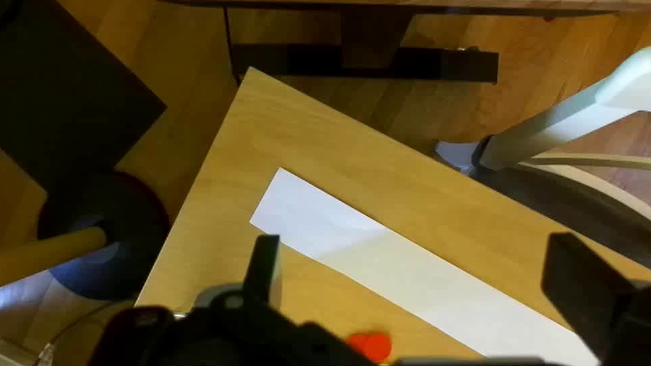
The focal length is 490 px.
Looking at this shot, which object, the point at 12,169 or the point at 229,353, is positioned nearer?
the point at 229,353

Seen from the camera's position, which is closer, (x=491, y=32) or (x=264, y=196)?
(x=264, y=196)

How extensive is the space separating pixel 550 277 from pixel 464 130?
3.920ft

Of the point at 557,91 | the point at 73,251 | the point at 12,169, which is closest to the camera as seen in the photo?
the point at 73,251

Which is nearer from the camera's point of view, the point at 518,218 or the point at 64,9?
the point at 518,218

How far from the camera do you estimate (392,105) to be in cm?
130.6

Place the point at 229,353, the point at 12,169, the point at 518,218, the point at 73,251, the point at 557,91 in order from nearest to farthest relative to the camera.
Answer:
the point at 229,353, the point at 518,218, the point at 73,251, the point at 557,91, the point at 12,169

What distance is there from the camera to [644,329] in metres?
0.10

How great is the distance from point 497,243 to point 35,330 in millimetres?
1457

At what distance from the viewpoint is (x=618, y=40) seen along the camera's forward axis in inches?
49.92

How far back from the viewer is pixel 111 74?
1.37 m

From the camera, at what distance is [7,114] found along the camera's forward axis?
1.40 metres

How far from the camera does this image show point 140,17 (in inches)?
53.45

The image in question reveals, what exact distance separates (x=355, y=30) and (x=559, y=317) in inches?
21.09

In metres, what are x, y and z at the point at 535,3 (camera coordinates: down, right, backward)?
(-0.191, 0.223, -0.529)

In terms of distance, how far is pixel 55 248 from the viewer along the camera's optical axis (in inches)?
43.97

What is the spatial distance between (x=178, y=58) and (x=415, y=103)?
25.81 inches

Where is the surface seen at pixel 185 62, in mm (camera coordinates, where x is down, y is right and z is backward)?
(-331, -384, -1357)

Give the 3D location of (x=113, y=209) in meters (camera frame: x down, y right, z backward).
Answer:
(0.073, -0.578, -1.340)

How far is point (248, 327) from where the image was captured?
0.10m

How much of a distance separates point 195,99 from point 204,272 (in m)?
0.88

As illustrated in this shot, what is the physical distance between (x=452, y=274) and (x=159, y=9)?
1149 mm

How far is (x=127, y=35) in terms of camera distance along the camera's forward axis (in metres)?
1.36
